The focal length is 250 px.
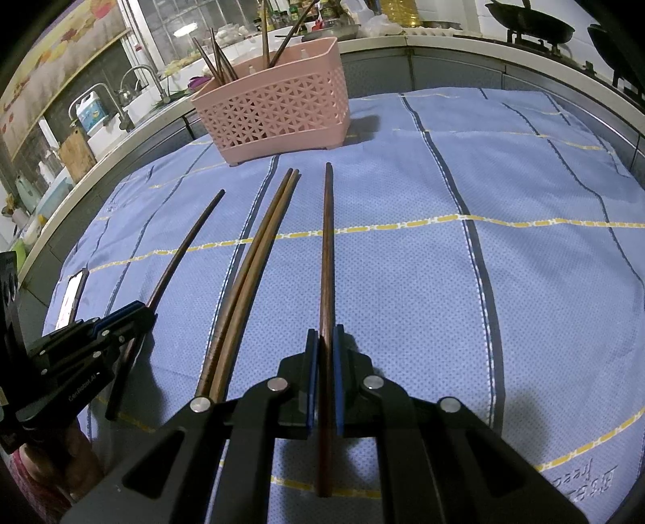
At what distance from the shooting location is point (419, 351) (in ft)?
0.365

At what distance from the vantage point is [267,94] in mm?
191

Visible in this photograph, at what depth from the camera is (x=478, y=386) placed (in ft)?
0.304

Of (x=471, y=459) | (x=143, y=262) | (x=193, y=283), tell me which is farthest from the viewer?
(x=143, y=262)

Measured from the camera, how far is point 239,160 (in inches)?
10.53

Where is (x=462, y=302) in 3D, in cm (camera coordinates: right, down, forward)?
(7.3, 1.5, 11.7)

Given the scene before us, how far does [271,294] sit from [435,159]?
7.02 inches

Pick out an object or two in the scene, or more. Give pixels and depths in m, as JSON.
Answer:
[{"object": "blue cloth", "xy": [443, 282], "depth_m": 0.127}]

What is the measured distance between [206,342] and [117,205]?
1.416 feet

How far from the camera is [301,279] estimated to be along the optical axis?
6.02 inches

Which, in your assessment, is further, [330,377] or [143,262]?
[143,262]

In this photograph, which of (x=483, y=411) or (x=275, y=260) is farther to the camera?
(x=275, y=260)

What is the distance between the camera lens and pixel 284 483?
0.298 feet

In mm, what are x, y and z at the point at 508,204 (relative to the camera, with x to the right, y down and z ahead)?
(137, -53, 142)

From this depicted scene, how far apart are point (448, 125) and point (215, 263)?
289mm

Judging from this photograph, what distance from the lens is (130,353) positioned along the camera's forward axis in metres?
0.150

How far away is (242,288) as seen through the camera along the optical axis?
0.504 ft

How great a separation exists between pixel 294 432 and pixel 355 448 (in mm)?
50
